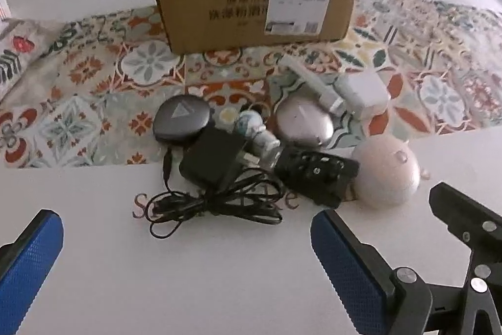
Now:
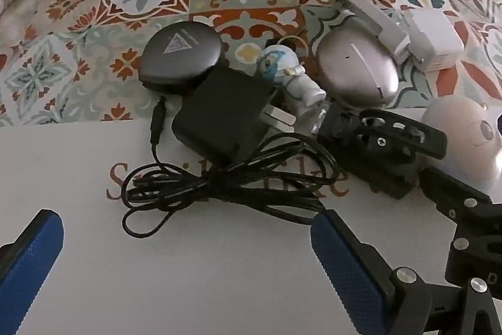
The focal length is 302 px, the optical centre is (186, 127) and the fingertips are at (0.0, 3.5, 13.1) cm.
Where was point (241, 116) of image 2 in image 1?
[224, 158]
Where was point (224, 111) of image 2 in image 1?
[213, 156]
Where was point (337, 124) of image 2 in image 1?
[287, 161]
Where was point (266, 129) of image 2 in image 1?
[241, 167]
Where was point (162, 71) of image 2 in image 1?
[170, 130]
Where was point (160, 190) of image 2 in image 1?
[173, 207]
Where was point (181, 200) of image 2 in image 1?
[187, 214]
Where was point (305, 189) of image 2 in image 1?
[264, 203]
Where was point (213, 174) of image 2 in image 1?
[208, 196]
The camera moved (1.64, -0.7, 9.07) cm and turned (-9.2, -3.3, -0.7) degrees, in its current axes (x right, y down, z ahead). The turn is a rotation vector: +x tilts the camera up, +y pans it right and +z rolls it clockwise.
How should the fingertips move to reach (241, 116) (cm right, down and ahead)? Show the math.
Same point in image 1: (224, 158)
Lens distortion: small
Without the rotation = (224, 158) rotated by (9.2, 3.3, 0.7) degrees = (242, 110)
Parallax in y = 110 − 116 = -6 px, too small to triangulate
Estimated depth ≈ 15.6 cm
Right of the camera = (x − centre x) × depth ÷ focal length = (241 − 186) × 15.6 ÷ 302 = 2.8 cm
Down from the camera = (y − centre y) × depth ÷ focal length = (116 − 127) × 15.6 ÷ 302 = -0.6 cm
From the fingertips = (right, down, depth) − fingertips = (2.8, -0.6, 15.6) − (0.0, 3.5, 13.1) = (2.8, -4.1, 2.5) cm
Between the fingers? no
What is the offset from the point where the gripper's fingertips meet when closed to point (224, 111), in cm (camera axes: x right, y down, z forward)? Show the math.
Same point in image 1: (213, 156)
Lens distortion: small
Without the rotation = (213, 156) rotated by (9.2, 3.3, 0.7) degrees = (231, 108)
Parallax in x = 231 − 224 = 7 px, too small to triangulate
Estimated depth ≈ 16.0 cm
Right of the camera = (x − centre x) × depth ÷ focal length = (224 − 186) × 16.0 ÷ 302 = 2.0 cm
Down from the camera = (y − centre y) × depth ÷ focal length = (111 − 127) × 16.0 ÷ 302 = -0.8 cm
From the fingertips = (right, down, depth) − fingertips = (2.0, -0.8, 16.0) − (0.0, 3.5, 13.1) = (2.0, -4.3, 2.9) cm
Between the fingers? no
